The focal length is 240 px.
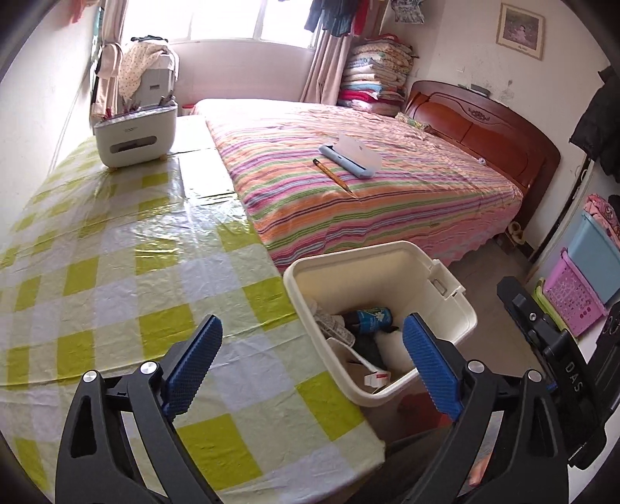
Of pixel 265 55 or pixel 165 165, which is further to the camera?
pixel 265 55

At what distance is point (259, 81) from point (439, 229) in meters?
2.651

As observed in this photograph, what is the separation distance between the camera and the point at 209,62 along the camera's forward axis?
1.761 metres

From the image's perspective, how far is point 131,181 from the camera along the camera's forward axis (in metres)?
0.358

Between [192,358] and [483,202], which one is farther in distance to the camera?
[483,202]

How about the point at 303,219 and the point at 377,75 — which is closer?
the point at 303,219

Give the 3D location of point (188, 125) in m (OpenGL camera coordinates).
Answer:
(-0.444, 0.467, -0.687)

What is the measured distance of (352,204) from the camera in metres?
0.431

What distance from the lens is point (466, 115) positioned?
1604 millimetres

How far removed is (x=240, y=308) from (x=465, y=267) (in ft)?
4.344

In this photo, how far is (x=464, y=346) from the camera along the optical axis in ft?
2.544

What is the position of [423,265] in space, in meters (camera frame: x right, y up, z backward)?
(0.169, -0.017, -0.333)

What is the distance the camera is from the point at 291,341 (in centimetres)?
20.3

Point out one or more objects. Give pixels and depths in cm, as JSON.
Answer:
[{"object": "blue label", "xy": [371, 319], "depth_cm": 37.1}, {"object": "blue case", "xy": [345, 161], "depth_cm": 50.6}, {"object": "striped bed", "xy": [348, 186], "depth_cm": 46.2}, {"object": "white organiser box", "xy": [135, 134], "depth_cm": 34.8}, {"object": "cream plastic bin", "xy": [457, 306], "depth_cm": 28.3}, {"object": "pencil", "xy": [333, 175], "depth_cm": 46.9}]

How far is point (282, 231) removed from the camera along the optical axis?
36.8 centimetres

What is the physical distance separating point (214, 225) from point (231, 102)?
47.26 inches

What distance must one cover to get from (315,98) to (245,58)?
3.297ft

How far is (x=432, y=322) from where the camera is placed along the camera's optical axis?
0.322 meters
